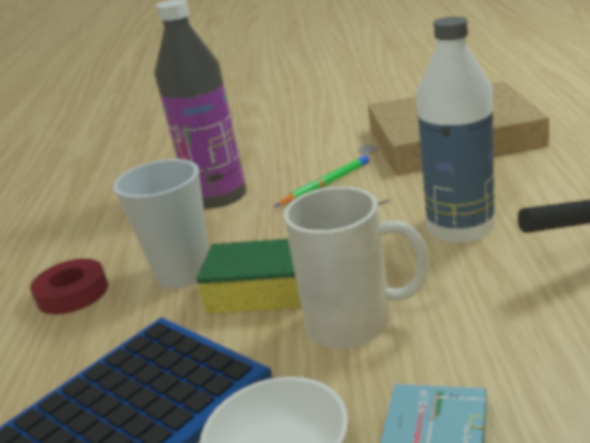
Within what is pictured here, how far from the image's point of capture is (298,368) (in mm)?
565

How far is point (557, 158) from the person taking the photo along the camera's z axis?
0.802 m

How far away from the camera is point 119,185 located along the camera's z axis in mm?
671

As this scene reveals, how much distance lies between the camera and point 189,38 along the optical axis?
2.470 feet

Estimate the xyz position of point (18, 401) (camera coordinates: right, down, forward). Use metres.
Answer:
(-0.210, 0.139, 0.591)

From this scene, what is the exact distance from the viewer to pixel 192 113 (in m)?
0.770

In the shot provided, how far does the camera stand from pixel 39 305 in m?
0.692

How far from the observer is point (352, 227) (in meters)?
0.525

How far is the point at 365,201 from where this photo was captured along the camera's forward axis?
0.571 m

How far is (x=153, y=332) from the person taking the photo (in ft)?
2.002
